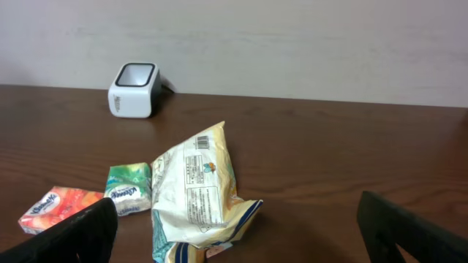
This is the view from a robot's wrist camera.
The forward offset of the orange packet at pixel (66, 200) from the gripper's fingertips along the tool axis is 5.5 inches.
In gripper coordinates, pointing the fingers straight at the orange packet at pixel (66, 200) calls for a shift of 7.6 inches to the left and 4.5 inches down.
